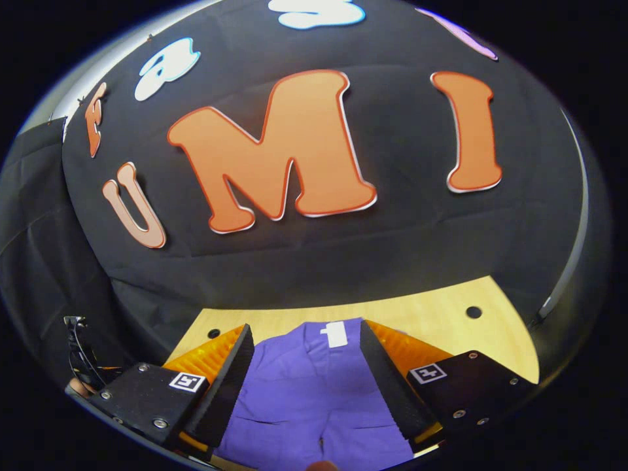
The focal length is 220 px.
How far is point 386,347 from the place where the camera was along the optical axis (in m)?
0.10

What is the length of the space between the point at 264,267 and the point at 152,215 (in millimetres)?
342

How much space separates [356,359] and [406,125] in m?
0.57

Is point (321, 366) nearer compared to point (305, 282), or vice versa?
point (321, 366)

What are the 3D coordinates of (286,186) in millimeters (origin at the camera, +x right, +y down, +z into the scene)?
(-48, -99, 364)

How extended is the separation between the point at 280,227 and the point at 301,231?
4.4 cm

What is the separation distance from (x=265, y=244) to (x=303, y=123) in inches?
11.66

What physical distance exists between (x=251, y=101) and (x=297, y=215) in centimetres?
25.9

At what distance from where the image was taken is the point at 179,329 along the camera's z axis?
70.2 centimetres

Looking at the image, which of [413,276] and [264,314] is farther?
[264,314]

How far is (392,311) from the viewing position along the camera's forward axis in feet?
1.85

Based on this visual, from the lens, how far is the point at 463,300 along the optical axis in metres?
0.50

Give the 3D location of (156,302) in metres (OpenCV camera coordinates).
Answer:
(-0.652, 0.315, 0.650)

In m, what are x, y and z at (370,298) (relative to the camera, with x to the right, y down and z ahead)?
(0.178, 0.218, 0.607)

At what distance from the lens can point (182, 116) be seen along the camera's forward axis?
0.924ft

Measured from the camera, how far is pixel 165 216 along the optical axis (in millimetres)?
425

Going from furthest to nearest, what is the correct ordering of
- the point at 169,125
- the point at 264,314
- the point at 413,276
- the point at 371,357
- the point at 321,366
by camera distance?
the point at 264,314 > the point at 413,276 > the point at 321,366 > the point at 169,125 > the point at 371,357

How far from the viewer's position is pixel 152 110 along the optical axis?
26.9 cm

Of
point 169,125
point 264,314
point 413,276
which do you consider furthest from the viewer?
point 264,314

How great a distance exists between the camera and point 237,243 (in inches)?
18.25

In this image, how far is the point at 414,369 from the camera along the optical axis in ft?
0.23

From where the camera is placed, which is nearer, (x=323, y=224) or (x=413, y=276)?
(x=323, y=224)

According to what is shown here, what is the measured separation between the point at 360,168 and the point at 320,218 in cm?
13.2
